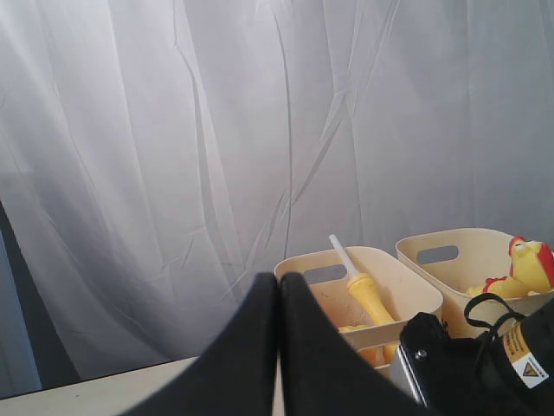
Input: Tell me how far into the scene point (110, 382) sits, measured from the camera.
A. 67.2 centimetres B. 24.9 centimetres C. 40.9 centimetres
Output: A. 67.2 centimetres
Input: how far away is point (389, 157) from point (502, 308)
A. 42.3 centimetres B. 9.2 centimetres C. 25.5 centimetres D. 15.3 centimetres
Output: A. 42.3 centimetres
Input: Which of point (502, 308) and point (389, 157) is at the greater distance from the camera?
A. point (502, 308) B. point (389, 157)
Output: B. point (389, 157)
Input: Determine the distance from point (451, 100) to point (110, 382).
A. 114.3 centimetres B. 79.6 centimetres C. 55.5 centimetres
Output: B. 79.6 centimetres
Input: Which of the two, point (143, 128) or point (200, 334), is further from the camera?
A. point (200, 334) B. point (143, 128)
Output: A. point (200, 334)
